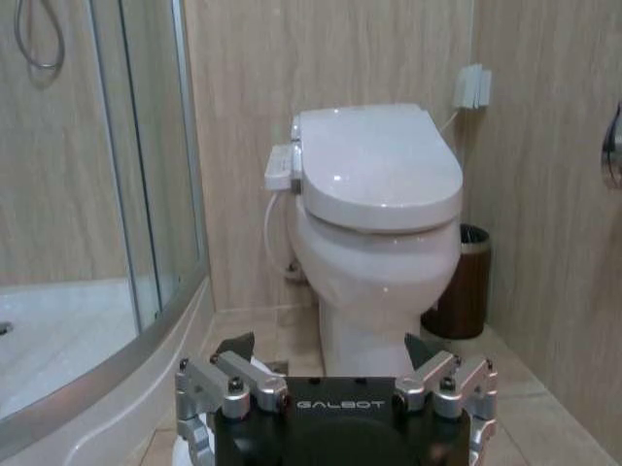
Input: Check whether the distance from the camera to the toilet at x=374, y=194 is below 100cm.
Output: Yes.
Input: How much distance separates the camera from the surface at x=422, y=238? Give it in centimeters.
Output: 60.1cm.
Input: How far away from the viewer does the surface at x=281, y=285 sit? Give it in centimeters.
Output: 135.5cm.
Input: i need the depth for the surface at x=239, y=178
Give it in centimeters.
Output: 125.8cm.
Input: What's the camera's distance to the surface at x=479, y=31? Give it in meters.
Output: 1.157m.
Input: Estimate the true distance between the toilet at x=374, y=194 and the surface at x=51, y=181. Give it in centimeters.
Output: 126.8cm.
